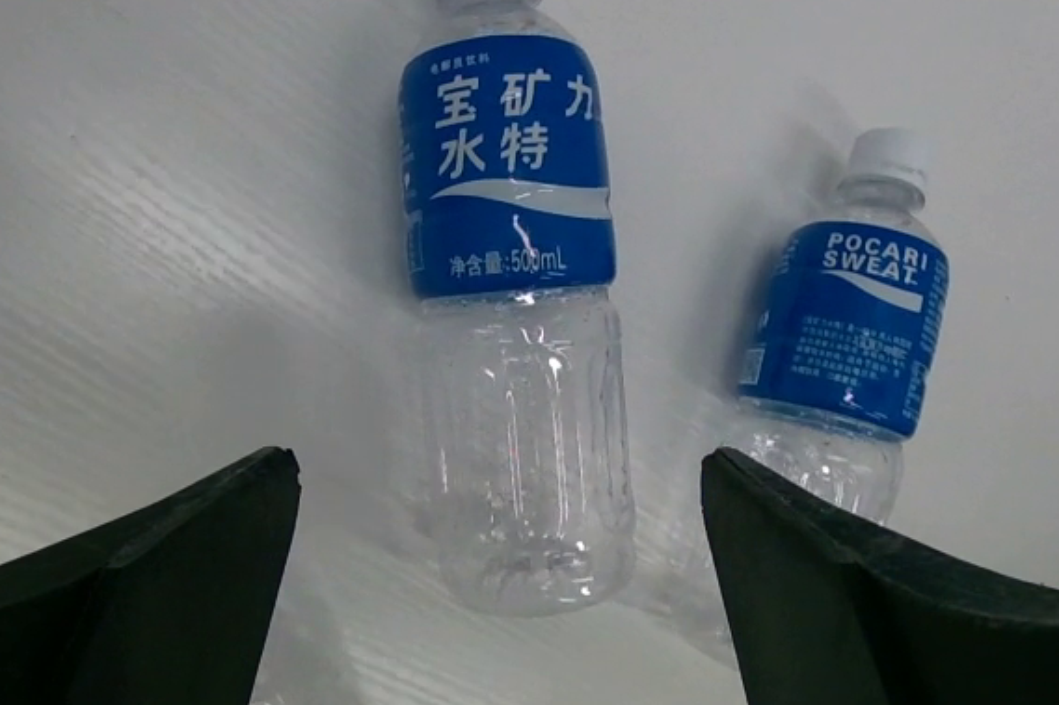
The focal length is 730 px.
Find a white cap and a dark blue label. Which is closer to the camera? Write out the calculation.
White cap: pixel (892, 151), depth ≈ 27.3 cm
Dark blue label: pixel (499, 112), depth ≈ 19.6 cm
Depths: 19.6 < 27.3
Closer: dark blue label
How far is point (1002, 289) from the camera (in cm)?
36.0
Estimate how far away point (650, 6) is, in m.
0.28
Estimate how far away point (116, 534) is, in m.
0.10
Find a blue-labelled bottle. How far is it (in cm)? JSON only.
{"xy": [529, 514], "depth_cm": 27.1}
